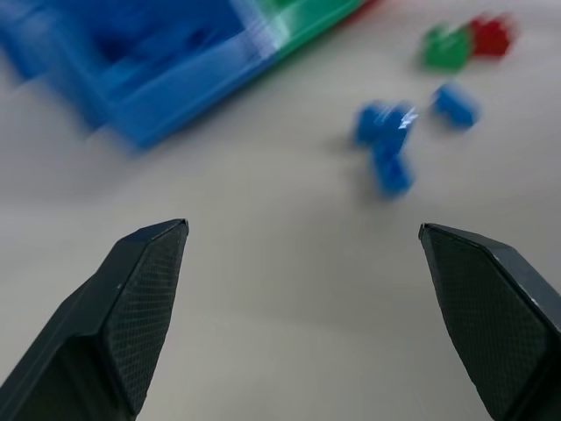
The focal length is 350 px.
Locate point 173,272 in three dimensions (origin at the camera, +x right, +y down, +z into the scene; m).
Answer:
(-0.027, 0.016, 0.089)

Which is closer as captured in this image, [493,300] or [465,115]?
[493,300]

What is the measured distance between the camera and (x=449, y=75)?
27.4cm

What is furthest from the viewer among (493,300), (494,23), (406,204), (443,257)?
(494,23)

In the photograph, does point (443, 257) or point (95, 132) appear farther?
point (95, 132)

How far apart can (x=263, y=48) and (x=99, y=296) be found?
0.715ft

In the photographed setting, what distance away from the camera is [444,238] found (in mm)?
90

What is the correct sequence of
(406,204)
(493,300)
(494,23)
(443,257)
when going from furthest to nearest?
(494,23) → (406,204) → (443,257) → (493,300)

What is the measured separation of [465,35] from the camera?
27.5 cm

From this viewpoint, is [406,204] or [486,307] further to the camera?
[406,204]

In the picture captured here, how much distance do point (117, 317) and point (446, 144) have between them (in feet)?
0.757

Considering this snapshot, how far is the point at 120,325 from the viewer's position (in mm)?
61

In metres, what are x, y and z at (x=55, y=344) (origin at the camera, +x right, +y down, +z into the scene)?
(-0.036, 0.021, 0.054)

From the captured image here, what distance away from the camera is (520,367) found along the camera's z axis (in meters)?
0.062

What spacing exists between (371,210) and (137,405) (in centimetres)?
15.7

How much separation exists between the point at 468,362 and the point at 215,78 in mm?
203

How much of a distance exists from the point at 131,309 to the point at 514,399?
7.3cm

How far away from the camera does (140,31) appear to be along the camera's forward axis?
0.282 m

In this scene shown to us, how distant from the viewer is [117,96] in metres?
0.203

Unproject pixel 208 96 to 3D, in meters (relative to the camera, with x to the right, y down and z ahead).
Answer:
(-0.045, -0.072, 0.216)

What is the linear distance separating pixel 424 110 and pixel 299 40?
10.7cm

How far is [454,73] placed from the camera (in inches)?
10.86

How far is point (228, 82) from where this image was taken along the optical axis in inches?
8.81
